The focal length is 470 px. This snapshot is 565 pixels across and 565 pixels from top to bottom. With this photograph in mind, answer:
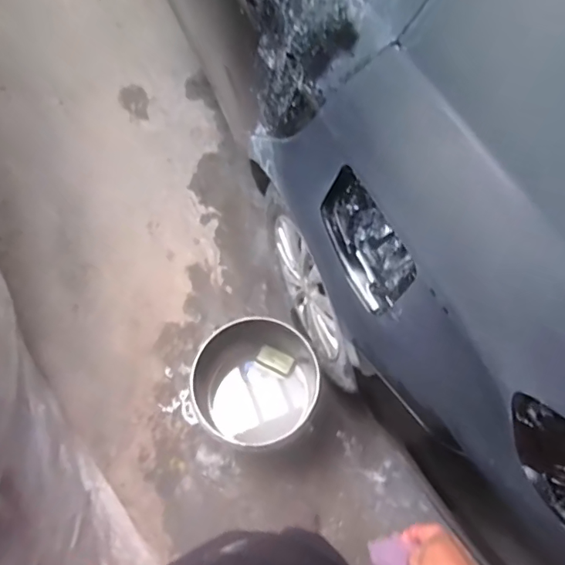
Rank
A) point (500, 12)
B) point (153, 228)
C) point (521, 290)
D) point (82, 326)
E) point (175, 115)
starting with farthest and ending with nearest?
point (175, 115) → point (153, 228) → point (82, 326) → point (521, 290) → point (500, 12)

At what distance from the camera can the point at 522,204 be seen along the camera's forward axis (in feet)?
1.960

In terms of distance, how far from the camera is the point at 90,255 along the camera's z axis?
5.397 ft

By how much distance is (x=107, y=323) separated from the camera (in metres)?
1.509

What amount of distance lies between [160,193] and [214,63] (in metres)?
0.518

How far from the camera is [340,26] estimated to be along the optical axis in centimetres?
69.6

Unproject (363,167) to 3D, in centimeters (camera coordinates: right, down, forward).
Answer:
(12.3, -17.5, 71.8)

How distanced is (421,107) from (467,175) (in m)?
0.112

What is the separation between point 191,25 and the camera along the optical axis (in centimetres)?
153.2

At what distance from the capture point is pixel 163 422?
4.546 ft

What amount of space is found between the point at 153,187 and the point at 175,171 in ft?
0.355

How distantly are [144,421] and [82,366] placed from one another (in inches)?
10.32

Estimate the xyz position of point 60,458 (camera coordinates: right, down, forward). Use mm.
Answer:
(-589, 466, 1244)

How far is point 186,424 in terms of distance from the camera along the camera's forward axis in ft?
4.530

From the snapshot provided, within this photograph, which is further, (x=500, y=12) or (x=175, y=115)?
(x=175, y=115)

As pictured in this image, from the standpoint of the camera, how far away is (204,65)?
1.573 meters

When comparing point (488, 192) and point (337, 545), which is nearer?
point (488, 192)

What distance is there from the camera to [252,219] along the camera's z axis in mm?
1647

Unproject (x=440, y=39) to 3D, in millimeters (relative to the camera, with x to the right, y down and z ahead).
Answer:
(199, -306, 592)

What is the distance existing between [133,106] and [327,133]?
1.515 m

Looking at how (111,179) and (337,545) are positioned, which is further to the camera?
(111,179)

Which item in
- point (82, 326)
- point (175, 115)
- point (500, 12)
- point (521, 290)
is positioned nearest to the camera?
point (500, 12)

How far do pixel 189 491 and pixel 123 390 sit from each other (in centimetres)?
35.2
